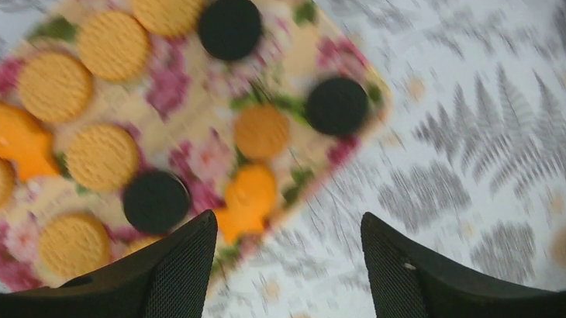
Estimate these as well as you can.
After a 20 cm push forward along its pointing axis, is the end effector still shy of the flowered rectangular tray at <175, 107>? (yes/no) no
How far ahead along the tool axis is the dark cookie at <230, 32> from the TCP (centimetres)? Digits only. 14.3
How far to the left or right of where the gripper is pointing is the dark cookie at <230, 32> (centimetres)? 4.3 left
